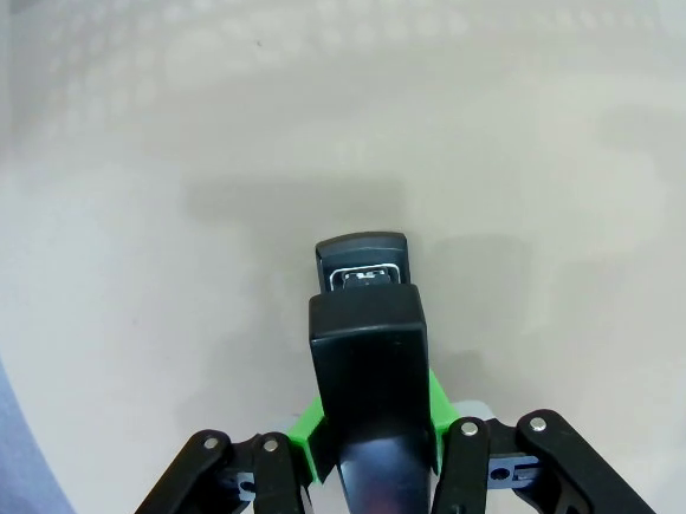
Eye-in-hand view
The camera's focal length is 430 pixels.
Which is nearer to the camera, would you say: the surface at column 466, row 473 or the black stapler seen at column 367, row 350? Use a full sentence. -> Between the surface at column 466, row 473 and the black stapler seen at column 367, row 350, the one that comes first in depth is the surface at column 466, row 473.
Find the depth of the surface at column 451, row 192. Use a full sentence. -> The surface at column 451, row 192 has a depth from the camera of 15.3 cm.
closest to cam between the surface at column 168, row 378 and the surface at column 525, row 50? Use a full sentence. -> Checking the surface at column 168, row 378 against the surface at column 525, row 50, the one with less depth is the surface at column 525, row 50.
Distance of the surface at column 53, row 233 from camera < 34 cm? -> yes
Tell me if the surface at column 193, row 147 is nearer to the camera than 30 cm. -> yes
